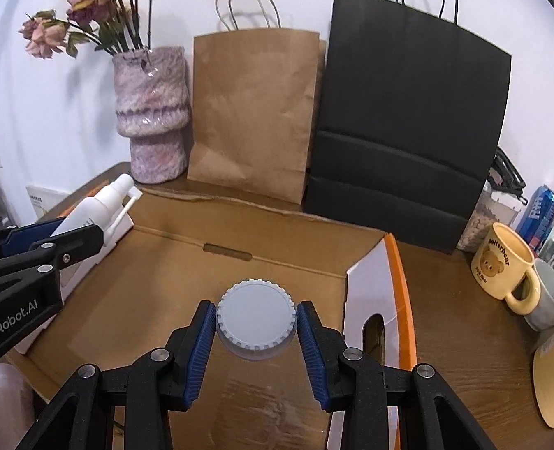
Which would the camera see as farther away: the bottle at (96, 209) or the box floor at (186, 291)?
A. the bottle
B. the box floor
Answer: B
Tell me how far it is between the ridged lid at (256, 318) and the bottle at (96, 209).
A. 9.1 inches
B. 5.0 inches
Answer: B
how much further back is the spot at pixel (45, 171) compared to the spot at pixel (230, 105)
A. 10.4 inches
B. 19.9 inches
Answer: A
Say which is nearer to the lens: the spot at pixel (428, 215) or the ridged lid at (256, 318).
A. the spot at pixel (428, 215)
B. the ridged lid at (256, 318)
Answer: B
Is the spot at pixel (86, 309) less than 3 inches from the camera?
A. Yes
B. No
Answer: B
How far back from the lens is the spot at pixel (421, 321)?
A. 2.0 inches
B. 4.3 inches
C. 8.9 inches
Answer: C
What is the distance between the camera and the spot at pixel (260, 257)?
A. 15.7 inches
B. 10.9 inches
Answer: B
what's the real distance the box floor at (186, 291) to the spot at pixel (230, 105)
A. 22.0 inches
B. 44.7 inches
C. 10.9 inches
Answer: C
